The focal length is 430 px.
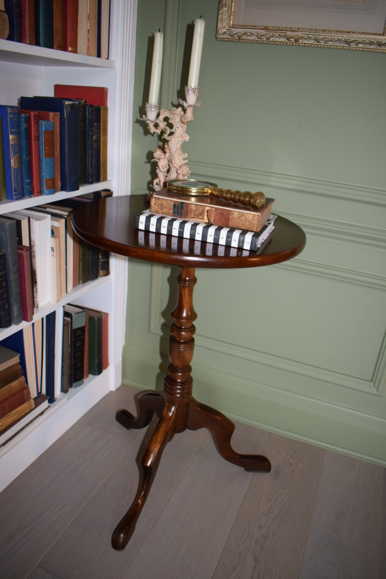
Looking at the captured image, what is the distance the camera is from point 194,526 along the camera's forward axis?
1.31 metres

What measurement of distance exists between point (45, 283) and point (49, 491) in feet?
2.17

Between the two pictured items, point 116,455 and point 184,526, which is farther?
point 116,455

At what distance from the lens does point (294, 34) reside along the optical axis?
1.31 meters

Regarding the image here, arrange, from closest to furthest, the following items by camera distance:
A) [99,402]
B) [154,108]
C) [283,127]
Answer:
1. [154,108]
2. [283,127]
3. [99,402]

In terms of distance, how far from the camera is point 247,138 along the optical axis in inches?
57.6

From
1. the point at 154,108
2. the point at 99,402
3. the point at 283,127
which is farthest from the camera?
the point at 99,402

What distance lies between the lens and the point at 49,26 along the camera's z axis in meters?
1.20

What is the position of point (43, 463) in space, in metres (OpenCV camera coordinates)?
(-0.51, 0.60, 1.49)

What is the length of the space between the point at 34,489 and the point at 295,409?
96cm

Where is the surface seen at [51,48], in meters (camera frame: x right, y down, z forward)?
(-0.40, -0.68, 1.23)

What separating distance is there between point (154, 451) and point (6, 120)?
1017 mm

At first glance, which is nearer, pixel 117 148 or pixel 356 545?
pixel 356 545

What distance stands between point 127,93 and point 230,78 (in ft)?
1.20

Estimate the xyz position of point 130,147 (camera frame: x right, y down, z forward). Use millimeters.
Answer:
(-232, -532, 1624)

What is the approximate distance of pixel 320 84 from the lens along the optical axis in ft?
4.38

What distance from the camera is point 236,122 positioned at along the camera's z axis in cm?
146

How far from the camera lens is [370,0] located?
1209 millimetres

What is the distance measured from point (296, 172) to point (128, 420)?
3.57 feet

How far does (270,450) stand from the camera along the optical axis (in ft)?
5.42

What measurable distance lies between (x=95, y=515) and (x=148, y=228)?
886 mm

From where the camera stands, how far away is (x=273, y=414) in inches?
67.9

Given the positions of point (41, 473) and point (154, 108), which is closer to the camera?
point (154, 108)
